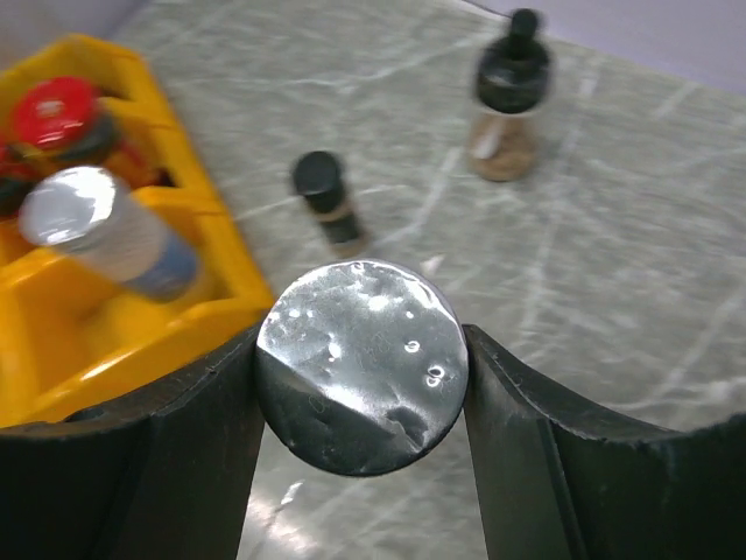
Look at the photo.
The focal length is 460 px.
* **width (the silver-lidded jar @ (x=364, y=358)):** 5.4 cm
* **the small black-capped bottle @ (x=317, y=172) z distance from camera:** 32.3 cm
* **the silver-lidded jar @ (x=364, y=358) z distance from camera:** 11.6 cm
